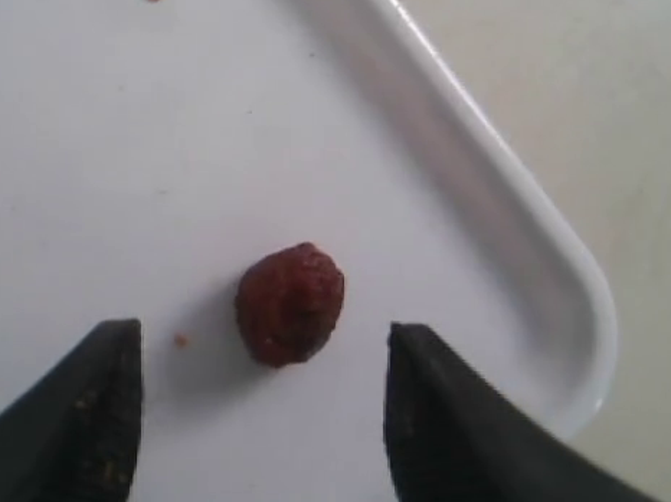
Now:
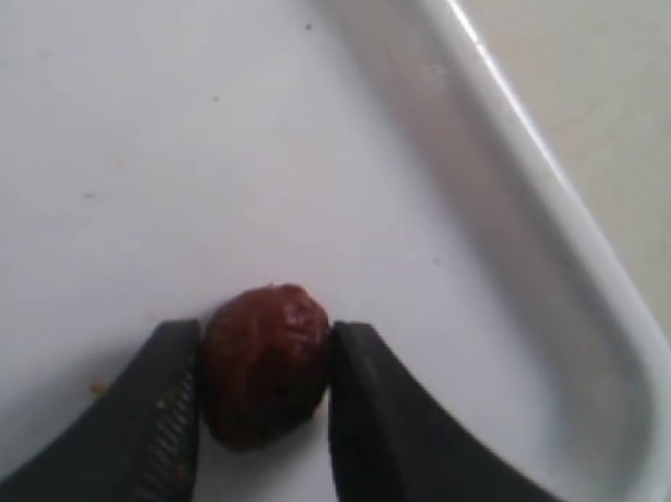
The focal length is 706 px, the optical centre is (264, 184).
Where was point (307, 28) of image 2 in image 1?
[311, 55]
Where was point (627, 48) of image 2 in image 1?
[542, 54]
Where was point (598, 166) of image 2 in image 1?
[532, 142]
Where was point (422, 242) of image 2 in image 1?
[412, 209]
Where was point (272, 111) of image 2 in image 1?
[292, 120]
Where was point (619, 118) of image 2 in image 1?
[543, 106]
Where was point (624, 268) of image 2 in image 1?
[559, 216]
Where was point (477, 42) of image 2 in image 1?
[436, 57]
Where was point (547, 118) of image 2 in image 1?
[492, 110]
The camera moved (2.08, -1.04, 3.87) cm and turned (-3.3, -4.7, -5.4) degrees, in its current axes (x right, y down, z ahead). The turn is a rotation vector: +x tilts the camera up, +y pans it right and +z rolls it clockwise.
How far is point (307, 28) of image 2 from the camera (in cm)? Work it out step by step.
Same point in image 1: (311, 55)
Lens distortion: small
With the camera's turn undone = (311, 55) rotated by (3.3, 4.7, 5.4) degrees = (385, 19)
Disparity in x = 385 - 307 = 78 px
Pixels from centre = 385 - 264 = 121 px
Depth = (focal length * move right - pixels from centre * move ahead) / disparity = (706 * 2.08 - 121 * 3.87) / 78 = (1468.48 - 468.27) / 78 = 1000.21 / 78 = 12.8 cm
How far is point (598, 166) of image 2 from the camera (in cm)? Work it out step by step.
Same point in image 1: (532, 142)
Lens distortion: small
With the camera's turn undone = (532, 142) rotated by (3.3, 4.7, 5.4) degrees = (607, 128)
Disparity in y = 128 - 166 = -38 px
Pixels from centre = 128 - 184 = -56 px
Depth = (focal length * move down - pixels from centre * move ahead) / disparity = (706 * (-1.04) - (-56) * 3.87) / (-38) = (-734.24 - (-216.72)) / (-38) = -517.52 / (-38) = 13.6 cm
